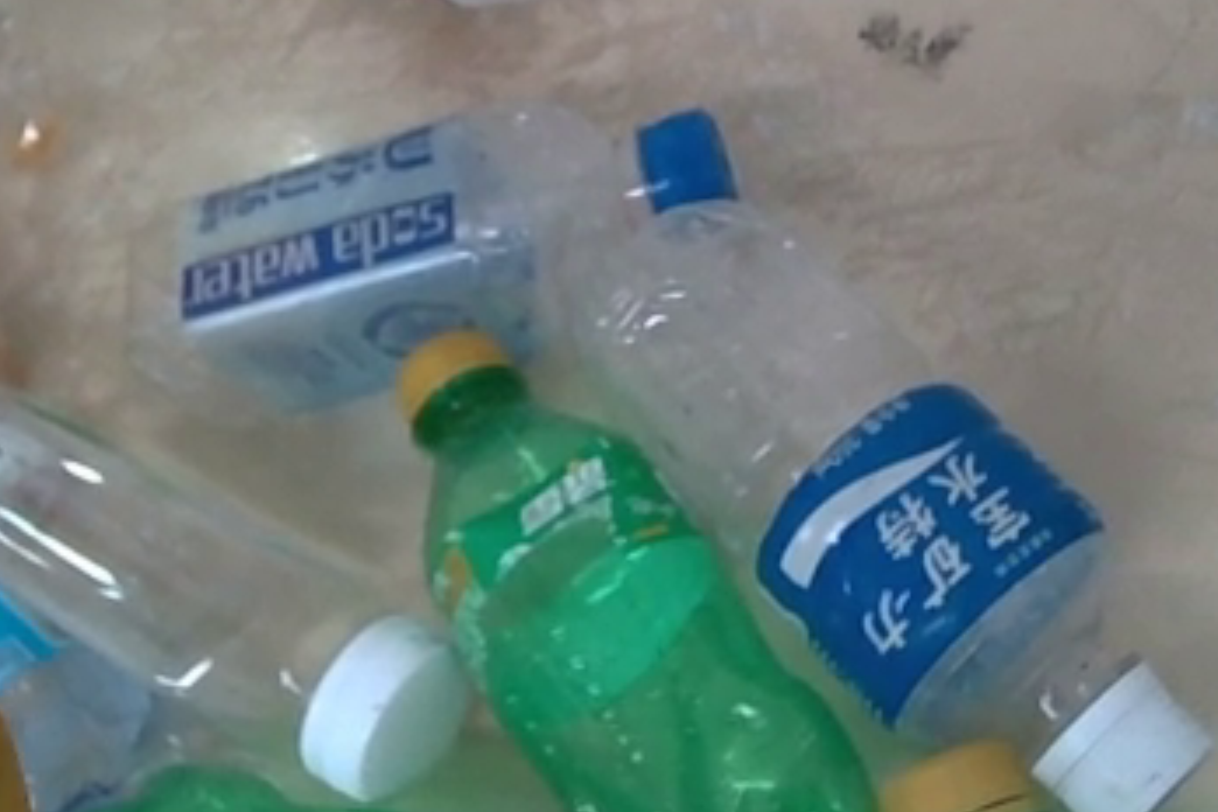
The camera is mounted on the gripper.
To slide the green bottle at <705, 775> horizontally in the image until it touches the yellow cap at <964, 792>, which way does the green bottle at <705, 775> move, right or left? right
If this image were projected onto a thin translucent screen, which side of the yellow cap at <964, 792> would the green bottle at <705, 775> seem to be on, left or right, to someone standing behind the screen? right
